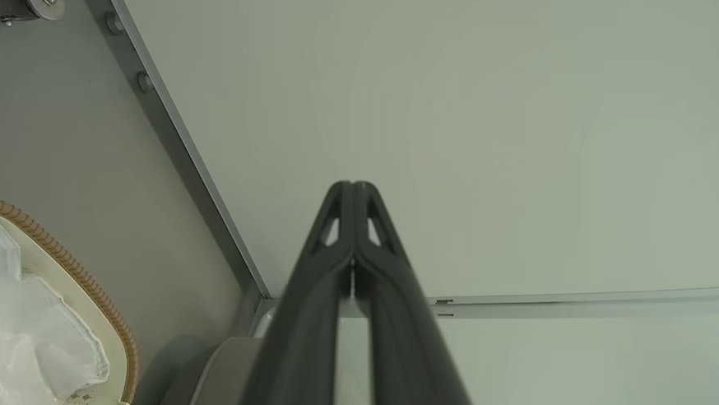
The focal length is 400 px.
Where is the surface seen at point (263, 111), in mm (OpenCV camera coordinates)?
(-152, -147, 629)

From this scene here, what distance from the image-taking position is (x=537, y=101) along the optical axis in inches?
22.41

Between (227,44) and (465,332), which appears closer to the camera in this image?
(227,44)

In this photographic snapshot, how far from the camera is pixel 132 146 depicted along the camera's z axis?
64.7cm

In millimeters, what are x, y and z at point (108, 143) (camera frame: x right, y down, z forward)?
(-390, -91, 597)

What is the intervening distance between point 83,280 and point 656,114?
0.733 metres

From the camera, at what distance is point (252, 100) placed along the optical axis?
24.38 inches

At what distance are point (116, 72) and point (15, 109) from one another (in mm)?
192

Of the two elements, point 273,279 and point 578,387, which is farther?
point 578,387

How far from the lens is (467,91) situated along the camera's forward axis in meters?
0.574

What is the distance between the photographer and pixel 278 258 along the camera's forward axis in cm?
84.8

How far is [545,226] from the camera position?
0.716m

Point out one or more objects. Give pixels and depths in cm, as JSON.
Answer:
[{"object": "basket", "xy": [94, 318], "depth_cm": 42.2}]

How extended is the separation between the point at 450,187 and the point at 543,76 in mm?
225

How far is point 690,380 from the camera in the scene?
93.4 cm

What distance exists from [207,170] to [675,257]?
84.0cm

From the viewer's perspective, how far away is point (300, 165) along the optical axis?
2.262 ft

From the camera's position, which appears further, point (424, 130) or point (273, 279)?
point (273, 279)
